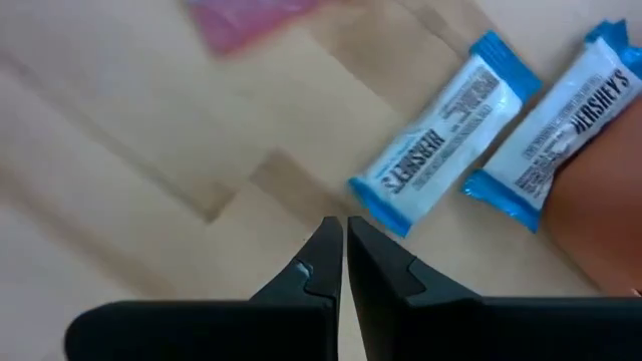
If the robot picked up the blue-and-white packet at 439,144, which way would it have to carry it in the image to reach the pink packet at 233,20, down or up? up
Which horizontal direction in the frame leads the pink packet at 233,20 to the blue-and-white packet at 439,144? right
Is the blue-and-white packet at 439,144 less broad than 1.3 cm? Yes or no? no
